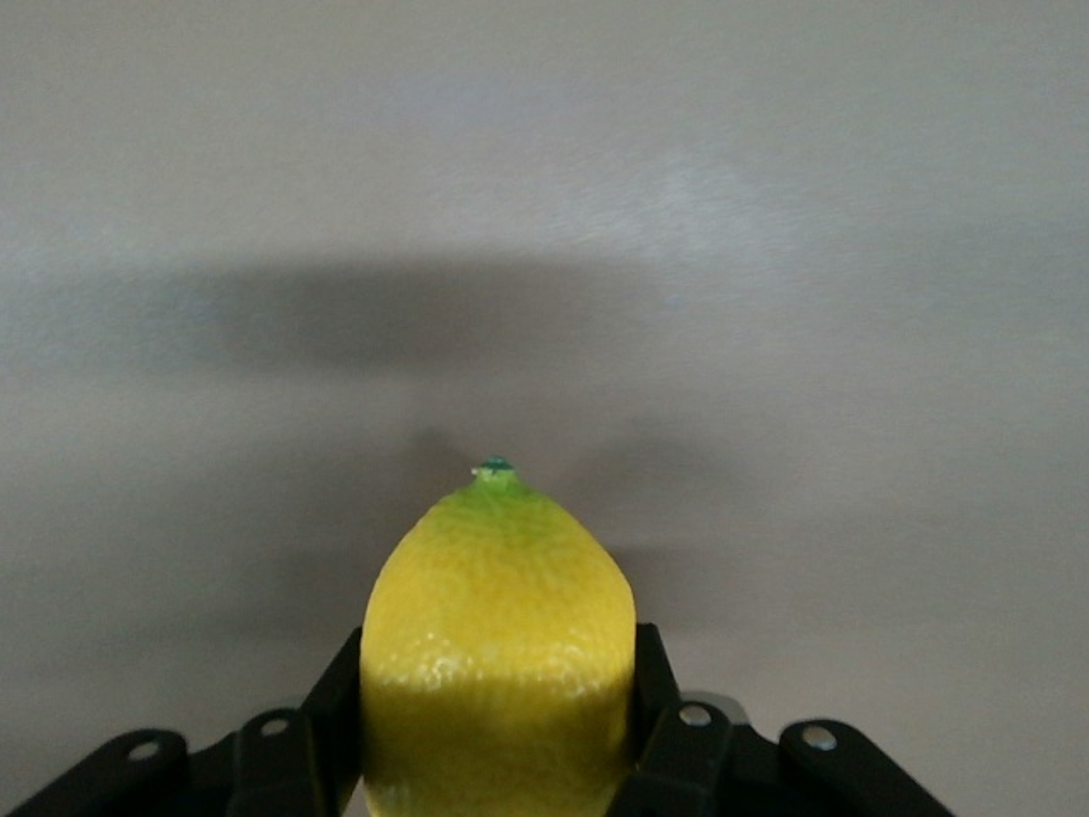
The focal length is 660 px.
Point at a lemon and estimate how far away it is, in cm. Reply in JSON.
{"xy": [497, 647], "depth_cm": 11.4}
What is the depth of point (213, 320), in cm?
18.4
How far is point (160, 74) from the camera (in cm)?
17.2
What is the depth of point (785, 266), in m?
0.184
